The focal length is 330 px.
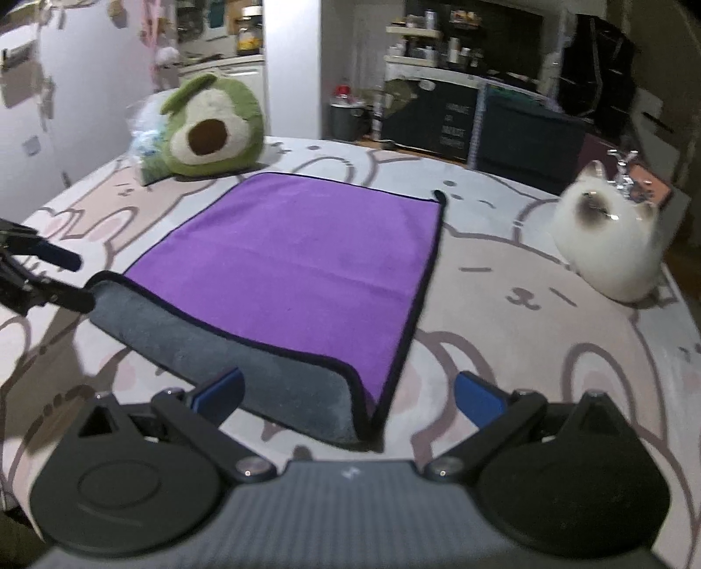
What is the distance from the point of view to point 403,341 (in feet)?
0.765

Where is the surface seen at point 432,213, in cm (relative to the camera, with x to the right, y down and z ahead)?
(9.7, -10.2, 36.9)

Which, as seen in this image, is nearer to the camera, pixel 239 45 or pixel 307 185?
pixel 307 185

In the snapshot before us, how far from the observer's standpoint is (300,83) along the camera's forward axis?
1769mm

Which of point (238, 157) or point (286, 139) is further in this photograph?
point (286, 139)

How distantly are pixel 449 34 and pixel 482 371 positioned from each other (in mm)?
2051

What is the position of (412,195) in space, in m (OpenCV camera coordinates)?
(0.082, -0.136, 0.407)

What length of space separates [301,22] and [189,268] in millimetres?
2045

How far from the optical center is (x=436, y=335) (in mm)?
243

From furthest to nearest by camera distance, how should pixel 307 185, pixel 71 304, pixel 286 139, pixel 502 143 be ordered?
pixel 502 143 > pixel 286 139 > pixel 307 185 > pixel 71 304

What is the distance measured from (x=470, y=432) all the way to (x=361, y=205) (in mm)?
282

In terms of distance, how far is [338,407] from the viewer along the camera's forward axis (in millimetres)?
177

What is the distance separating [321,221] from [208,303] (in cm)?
15.4

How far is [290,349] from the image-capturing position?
22.6cm

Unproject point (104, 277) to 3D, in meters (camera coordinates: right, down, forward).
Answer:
(-0.225, -0.020, 0.234)

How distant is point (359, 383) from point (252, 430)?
7.4 centimetres

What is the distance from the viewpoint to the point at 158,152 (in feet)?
1.396

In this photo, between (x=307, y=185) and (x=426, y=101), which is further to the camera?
(x=426, y=101)

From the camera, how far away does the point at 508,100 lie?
80.3 centimetres

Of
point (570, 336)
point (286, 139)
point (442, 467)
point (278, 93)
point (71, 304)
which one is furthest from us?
point (278, 93)

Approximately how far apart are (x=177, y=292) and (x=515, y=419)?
27.5cm

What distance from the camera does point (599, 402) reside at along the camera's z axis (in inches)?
2.76

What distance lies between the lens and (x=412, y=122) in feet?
5.887
